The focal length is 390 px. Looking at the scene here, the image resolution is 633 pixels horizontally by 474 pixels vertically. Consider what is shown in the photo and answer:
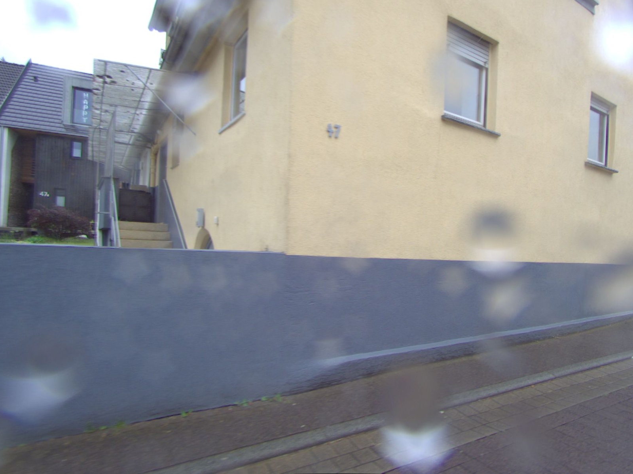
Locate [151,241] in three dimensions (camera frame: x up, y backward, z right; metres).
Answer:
(-0.09, -8.51, -3.48)

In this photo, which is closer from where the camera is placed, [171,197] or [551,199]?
[551,199]

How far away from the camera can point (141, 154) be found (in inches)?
497

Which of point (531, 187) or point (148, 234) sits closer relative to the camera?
point (531, 187)

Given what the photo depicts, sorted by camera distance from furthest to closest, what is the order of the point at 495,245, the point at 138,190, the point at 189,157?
1. the point at 138,190
2. the point at 189,157
3. the point at 495,245

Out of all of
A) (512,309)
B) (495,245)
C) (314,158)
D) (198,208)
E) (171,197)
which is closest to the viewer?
(314,158)

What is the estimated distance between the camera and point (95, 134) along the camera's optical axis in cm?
1071

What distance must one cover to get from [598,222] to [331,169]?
5.79 metres

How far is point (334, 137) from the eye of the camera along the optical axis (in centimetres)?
387

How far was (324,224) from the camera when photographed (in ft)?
12.6

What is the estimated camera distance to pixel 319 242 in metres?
3.80

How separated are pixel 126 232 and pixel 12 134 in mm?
20485

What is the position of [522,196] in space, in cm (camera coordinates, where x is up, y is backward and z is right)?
(56, -549, 299)

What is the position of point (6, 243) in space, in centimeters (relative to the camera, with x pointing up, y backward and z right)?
(-24, -1671, -1256)

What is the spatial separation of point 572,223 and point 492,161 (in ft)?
7.65

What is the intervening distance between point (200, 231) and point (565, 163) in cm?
614

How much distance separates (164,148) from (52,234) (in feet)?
51.2

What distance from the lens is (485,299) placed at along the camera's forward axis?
5.06m

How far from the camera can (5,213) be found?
2286cm

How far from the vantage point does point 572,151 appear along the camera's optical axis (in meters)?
6.10

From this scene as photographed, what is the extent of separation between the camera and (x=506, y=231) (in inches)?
210

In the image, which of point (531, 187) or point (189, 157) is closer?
point (531, 187)

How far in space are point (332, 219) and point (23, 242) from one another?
1940cm
